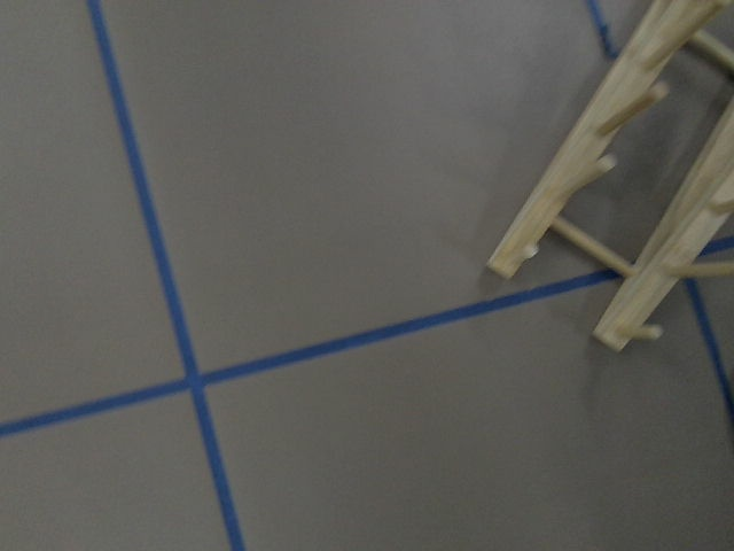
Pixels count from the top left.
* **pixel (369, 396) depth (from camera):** 16.4 inches
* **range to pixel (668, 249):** 15.9 inches
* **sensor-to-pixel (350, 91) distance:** 17.5 inches
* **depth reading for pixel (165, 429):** 15.9 inches
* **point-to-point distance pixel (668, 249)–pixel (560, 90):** 6.2 inches
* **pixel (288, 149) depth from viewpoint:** 17.2 inches
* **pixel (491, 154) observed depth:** 17.6 inches
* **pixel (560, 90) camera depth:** 17.6 inches
